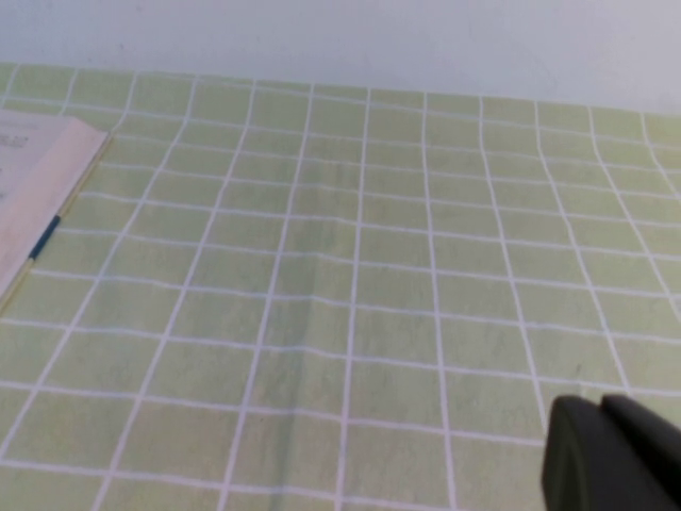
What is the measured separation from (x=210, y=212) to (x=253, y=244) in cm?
4.4

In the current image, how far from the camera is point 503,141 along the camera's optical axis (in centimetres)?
53.3

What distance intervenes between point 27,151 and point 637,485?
451 mm

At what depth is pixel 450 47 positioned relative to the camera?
54.6cm

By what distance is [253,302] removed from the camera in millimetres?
367

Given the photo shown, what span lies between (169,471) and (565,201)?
33.7 cm

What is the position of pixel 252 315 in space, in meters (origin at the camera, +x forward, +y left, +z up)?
(0.358, 0.048, -0.026)

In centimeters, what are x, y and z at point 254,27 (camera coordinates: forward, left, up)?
(53.6, 6.9, 20.0)

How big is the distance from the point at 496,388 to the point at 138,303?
7.79 inches

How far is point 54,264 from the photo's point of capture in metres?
0.377

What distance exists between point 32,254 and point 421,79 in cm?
35.0

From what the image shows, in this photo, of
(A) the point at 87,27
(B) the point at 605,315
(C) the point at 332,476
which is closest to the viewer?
(C) the point at 332,476

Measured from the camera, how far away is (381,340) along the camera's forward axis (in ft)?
1.158

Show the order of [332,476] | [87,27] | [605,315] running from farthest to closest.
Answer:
[87,27] > [605,315] > [332,476]

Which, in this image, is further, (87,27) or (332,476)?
(87,27)

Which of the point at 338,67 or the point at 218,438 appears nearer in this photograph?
the point at 218,438

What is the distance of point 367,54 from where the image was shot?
551mm

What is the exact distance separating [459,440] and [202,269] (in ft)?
0.581

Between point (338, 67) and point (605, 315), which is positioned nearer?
point (605, 315)

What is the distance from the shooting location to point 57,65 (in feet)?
1.820

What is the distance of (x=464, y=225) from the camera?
0.443 metres

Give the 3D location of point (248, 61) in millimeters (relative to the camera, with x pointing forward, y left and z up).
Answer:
(555, 77, 178)

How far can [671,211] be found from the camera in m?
0.477
